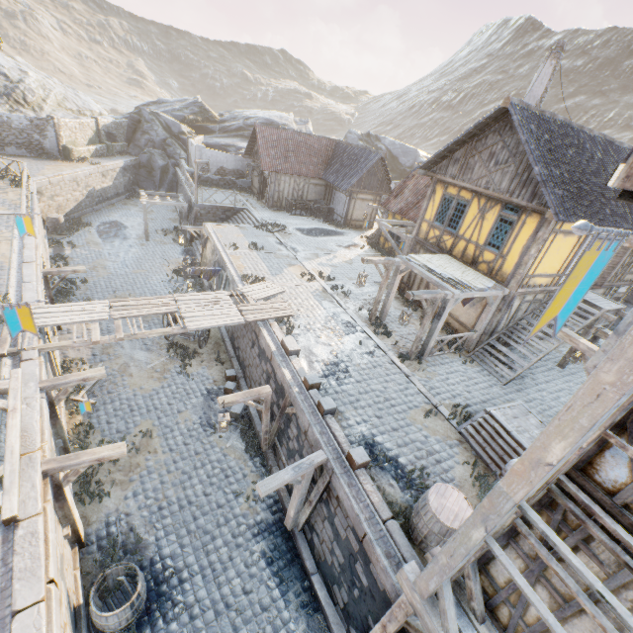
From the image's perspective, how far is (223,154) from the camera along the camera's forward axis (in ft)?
96.8

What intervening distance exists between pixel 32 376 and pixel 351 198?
75.8 ft

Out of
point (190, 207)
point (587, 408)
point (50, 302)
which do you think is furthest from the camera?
point (190, 207)

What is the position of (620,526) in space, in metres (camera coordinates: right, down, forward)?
(3.18, 2.20, 3.31)

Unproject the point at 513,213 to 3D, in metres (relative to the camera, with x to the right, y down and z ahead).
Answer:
(7.38, -3.87, 11.84)

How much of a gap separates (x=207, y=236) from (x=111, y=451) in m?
15.5

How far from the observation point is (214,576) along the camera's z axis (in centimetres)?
810

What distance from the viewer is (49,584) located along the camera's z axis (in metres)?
5.01

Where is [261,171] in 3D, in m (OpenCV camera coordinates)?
(-4.78, -12.62, 27.56)

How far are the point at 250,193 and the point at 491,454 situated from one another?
93.3 ft

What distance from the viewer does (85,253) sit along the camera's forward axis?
21016 millimetres

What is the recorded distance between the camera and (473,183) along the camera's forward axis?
12.9 m

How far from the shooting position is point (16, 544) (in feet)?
17.2

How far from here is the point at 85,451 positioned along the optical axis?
6.74m

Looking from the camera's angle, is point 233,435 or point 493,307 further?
point 493,307

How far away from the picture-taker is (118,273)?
19.7 metres

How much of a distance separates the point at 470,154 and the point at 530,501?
1314 centimetres

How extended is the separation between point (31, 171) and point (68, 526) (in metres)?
26.5

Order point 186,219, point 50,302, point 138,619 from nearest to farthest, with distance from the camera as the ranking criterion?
point 138,619 → point 50,302 → point 186,219

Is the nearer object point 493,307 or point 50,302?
point 493,307

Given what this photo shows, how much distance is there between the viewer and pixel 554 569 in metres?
3.83

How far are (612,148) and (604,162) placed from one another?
1.93 metres
